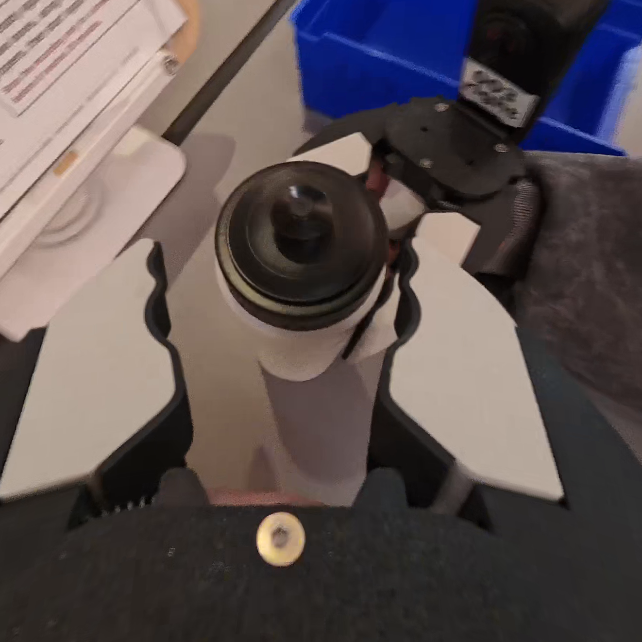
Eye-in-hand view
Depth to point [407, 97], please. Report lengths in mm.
318mm
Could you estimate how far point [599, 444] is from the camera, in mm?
72mm
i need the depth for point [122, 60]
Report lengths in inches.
8.9in
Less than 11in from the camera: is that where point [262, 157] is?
no
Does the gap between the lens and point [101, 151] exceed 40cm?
no
